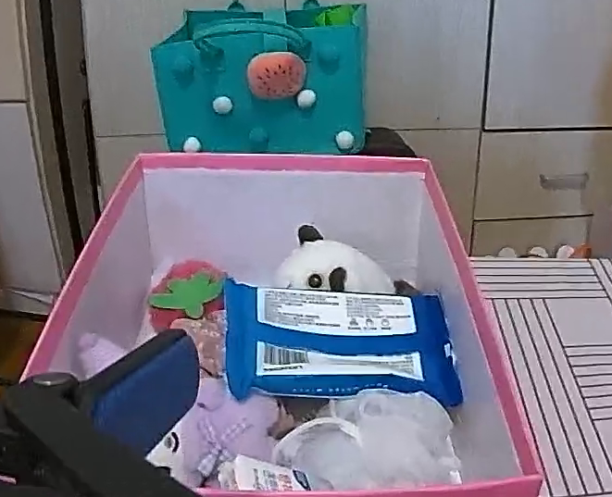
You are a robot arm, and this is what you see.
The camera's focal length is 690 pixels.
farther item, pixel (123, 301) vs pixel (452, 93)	pixel (452, 93)
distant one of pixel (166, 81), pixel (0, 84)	pixel (0, 84)
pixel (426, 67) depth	1149 millimetres
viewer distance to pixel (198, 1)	1086 millimetres
